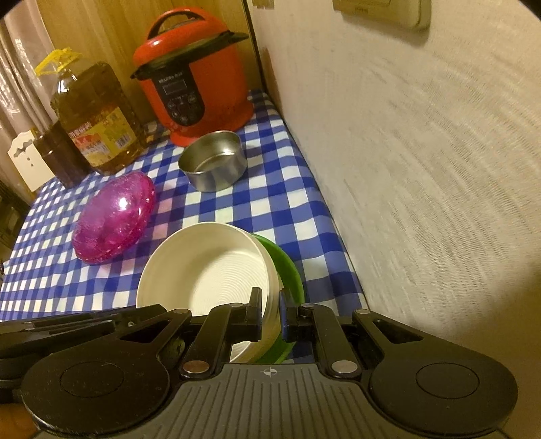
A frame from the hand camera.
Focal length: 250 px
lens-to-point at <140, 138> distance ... 0.54 m
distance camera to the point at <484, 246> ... 0.07 m
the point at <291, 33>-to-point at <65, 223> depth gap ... 0.24 m
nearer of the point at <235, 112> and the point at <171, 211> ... the point at <171, 211>
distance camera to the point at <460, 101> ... 0.06 m
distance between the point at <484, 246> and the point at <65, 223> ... 0.71 m
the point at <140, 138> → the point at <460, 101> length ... 0.64 m
